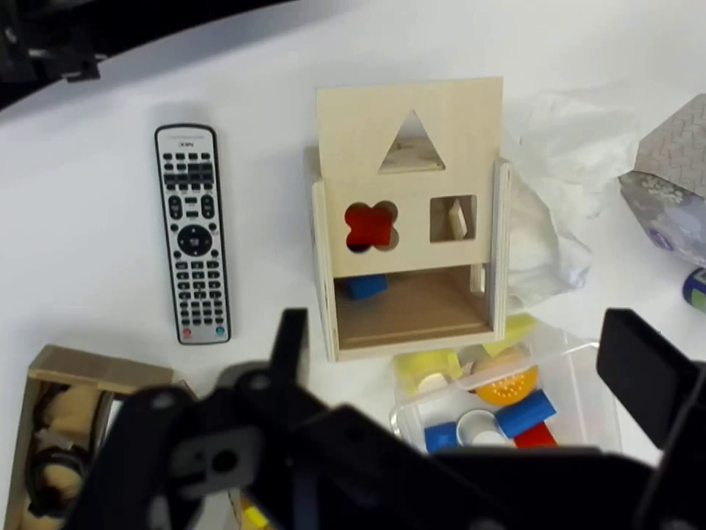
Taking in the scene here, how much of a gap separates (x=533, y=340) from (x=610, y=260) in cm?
11.8

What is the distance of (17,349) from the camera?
52.2 centimetres

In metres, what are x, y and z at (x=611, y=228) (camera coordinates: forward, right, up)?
(0.564, 0.269, 0.038)

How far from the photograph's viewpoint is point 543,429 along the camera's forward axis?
615 millimetres

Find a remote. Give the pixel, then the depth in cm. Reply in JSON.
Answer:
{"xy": [194, 235], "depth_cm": 48.1}

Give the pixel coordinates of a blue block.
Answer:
(365, 285)

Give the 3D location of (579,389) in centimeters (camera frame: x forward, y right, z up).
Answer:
(62.1, 26.1, -14.3)

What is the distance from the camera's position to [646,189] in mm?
489

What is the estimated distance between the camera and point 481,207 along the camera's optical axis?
1.311 feet

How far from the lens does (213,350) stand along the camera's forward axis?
54.9cm

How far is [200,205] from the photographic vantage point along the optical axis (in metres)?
0.474

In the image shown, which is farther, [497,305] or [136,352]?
[136,352]

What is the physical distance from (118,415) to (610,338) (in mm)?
127

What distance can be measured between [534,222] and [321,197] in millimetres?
207

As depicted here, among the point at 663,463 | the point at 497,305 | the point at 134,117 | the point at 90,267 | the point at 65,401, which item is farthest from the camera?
the point at 65,401

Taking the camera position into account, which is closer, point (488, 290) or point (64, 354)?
point (488, 290)

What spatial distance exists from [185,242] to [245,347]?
0.133 m

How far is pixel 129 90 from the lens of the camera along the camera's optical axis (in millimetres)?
453

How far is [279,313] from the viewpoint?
54.4 cm
